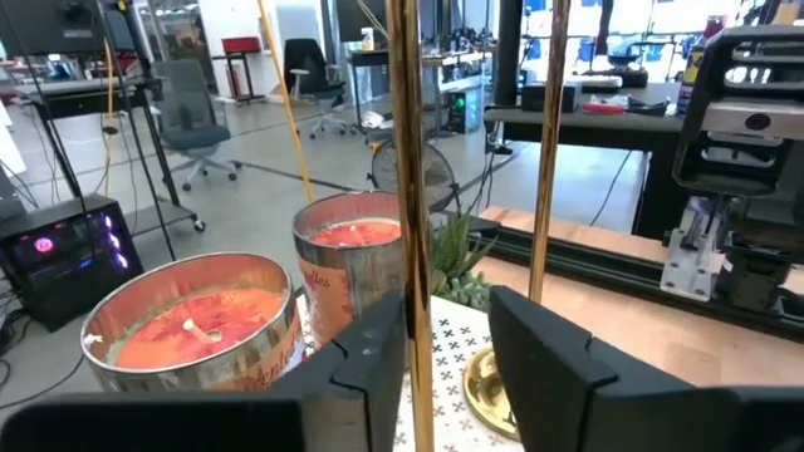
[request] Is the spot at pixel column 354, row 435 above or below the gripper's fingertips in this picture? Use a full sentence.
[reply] In the picture, the spot at pixel column 354, row 435 is below the gripper's fingertips.
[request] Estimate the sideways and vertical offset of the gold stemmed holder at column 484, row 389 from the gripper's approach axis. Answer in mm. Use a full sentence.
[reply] It's 31 mm to the right and 97 mm down in the gripper's frame.
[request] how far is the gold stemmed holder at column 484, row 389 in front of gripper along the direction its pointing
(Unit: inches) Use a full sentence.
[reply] Projected onto the approach axis, the distance from the fingertips to the gold stemmed holder at column 484, row 389 comes to 3.0 in.
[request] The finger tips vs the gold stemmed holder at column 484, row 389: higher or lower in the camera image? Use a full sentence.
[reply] The finger tips are higher in the camera image.
